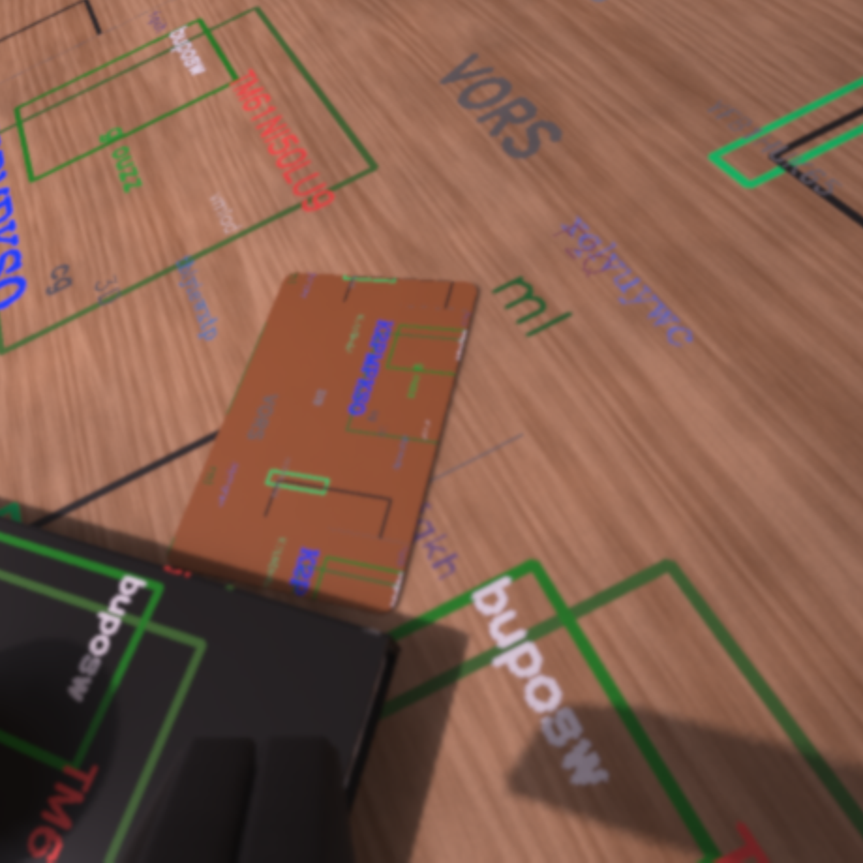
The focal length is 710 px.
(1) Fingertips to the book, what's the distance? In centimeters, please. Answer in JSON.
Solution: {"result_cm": 6.5}
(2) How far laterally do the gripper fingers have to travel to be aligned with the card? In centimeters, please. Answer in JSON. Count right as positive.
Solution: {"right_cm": 1.0}
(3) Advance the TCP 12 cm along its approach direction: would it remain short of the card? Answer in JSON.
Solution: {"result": false}
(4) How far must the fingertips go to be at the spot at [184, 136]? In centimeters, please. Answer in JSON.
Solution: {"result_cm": 21.4}
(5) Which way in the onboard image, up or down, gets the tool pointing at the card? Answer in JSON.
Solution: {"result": "up"}
